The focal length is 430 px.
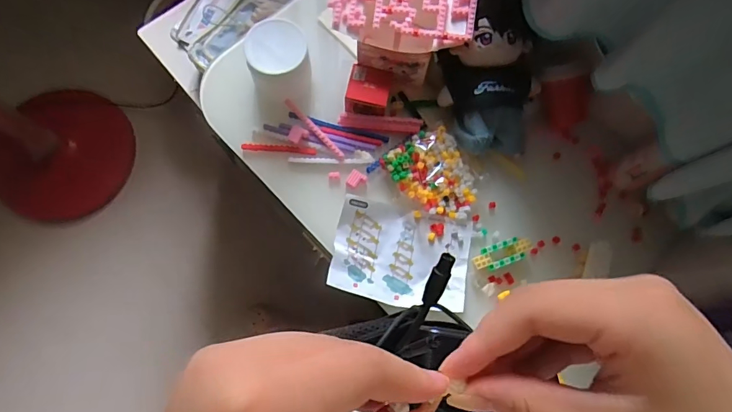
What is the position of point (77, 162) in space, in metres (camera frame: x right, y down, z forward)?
(-0.848, -0.127, 1.272)

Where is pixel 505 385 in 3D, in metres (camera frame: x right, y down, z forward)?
(0.056, 0.072, 0.174)

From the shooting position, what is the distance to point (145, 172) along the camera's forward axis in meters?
1.33

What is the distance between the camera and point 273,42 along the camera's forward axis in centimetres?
52.7

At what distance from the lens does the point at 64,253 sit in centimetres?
130.4

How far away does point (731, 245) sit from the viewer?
0.46 metres

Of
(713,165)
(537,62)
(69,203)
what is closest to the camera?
(713,165)

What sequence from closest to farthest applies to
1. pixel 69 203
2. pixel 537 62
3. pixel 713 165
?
pixel 713 165 < pixel 537 62 < pixel 69 203

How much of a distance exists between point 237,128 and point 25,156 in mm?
1021

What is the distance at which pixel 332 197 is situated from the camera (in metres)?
0.56

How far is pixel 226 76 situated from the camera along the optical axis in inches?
23.11

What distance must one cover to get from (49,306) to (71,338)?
0.12 meters

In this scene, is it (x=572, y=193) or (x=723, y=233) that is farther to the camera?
(x=572, y=193)

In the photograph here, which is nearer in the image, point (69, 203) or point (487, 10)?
point (487, 10)

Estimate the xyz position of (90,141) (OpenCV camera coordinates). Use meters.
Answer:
(-0.809, -0.190, 1.271)

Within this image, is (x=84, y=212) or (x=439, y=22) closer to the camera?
(x=439, y=22)

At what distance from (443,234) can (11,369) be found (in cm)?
142.5

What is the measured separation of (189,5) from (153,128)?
0.64m

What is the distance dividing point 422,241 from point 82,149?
1.17 m

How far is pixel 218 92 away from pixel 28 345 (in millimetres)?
1203

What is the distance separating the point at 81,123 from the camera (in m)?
1.25

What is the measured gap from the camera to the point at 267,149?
56.2 centimetres

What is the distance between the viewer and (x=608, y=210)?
560 millimetres
